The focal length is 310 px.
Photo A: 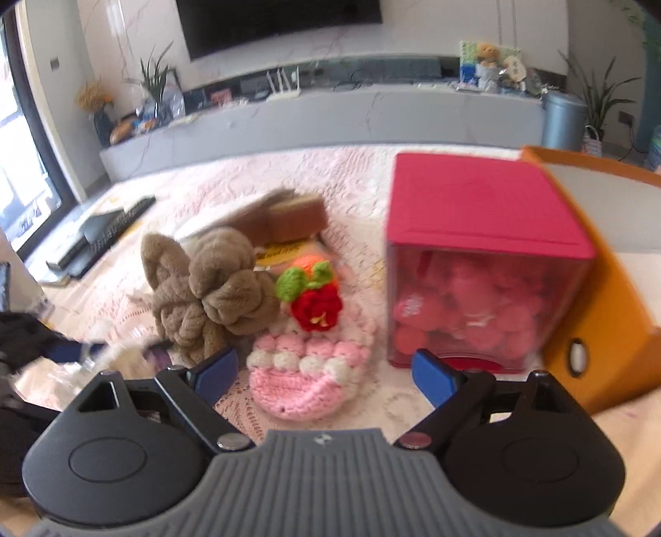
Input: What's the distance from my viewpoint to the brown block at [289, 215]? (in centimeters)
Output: about 26.2 centimetres
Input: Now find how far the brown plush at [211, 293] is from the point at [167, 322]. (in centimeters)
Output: about 6.3 centimetres
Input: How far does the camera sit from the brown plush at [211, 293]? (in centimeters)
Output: about 19.3 centimetres
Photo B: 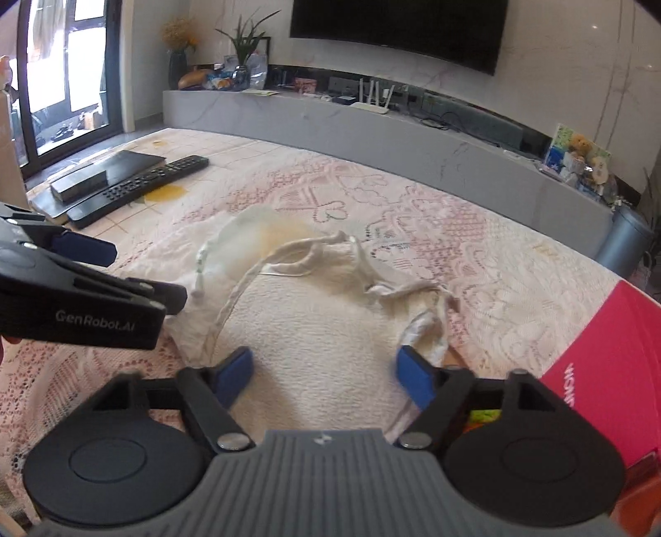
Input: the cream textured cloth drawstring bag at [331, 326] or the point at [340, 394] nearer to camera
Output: the point at [340, 394]
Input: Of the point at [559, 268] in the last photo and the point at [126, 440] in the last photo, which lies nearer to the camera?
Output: the point at [126, 440] in the last photo
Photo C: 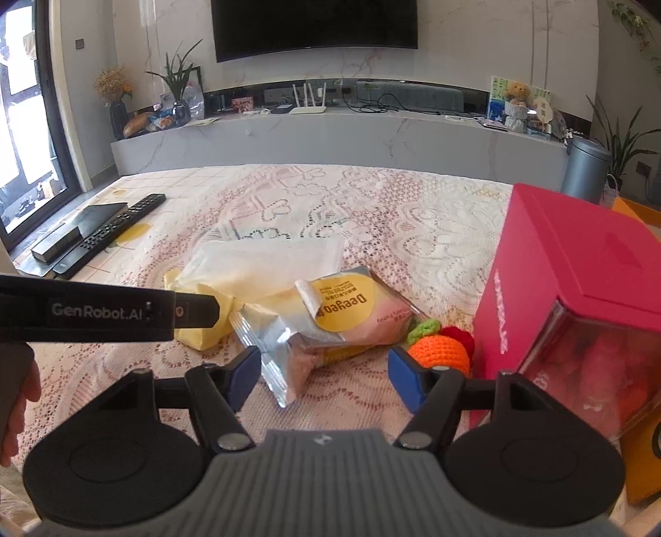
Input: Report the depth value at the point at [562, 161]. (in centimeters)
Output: about 121.8 centimetres
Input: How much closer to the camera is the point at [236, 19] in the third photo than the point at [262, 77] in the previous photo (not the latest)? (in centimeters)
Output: 42.0 centimetres
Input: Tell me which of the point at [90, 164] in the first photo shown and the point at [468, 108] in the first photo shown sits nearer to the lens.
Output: the point at [468, 108] in the first photo shown
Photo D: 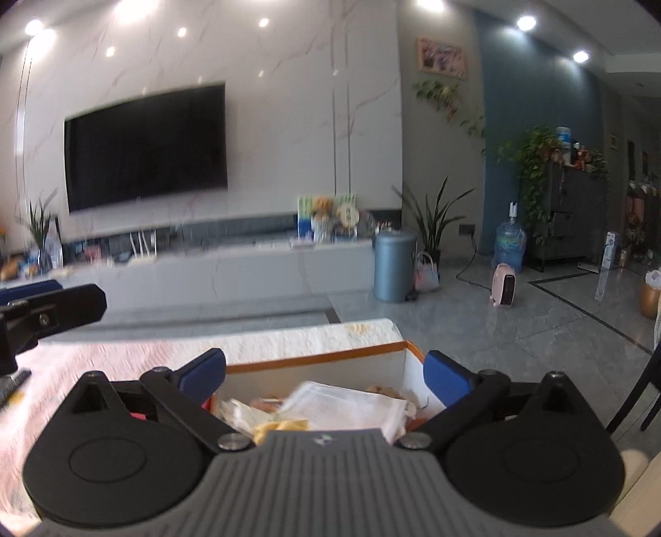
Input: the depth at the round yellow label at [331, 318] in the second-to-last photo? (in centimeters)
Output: about 19.4 centimetres
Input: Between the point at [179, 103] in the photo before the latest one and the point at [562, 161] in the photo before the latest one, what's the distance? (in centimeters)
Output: about 232.9 centimetres
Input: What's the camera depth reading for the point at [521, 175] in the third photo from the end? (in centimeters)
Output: about 124.7 centimetres
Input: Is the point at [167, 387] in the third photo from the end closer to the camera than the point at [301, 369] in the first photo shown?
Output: yes
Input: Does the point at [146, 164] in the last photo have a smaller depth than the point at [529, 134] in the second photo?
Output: no
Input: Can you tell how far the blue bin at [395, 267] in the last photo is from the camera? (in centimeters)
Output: about 173.0 centimetres
